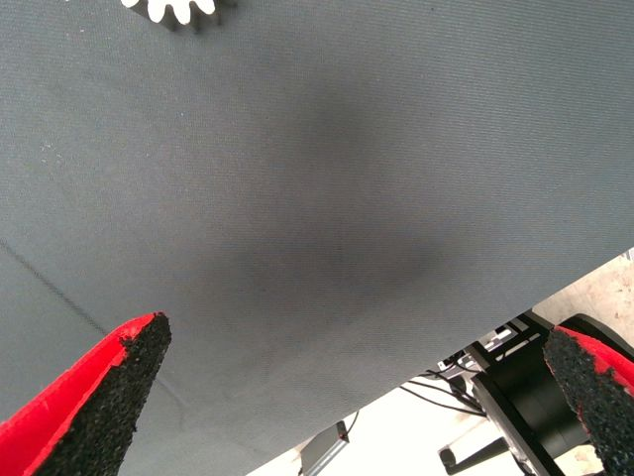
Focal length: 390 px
What's the as-the-crow-flies distance from point (198,424) to point (32,405)?
A) 80 mm
B) 160 mm
-> B)
Point (298,312) is how far from point (515,212)?
A) 603 mm
B) 349 mm
C) 117 mm
D) 202 mm
-> C)
Is point (192,21) in excess of 60 mm from the lens?
A) Yes
B) No
-> A)
What distance separates point (298,312) from the camera?
A) 93 mm
B) 189 mm
-> B)
Using depth, how far is point (240,64) from point (509,23)?
A) 109 mm
B) 174 mm
-> A)
Tell me the distance from the camera to point (515,212).
A) 188 mm
B) 356 mm
-> A)
When you look at this photo, can you tell me which of the two, point (32,405) or point (198,424), is positioned farther away from the camera that took it?
A) point (32,405)
B) point (198,424)
-> B)
For this image, is point (509,23) less than 72 mm away from the camera?
A) No
B) Yes
-> A)
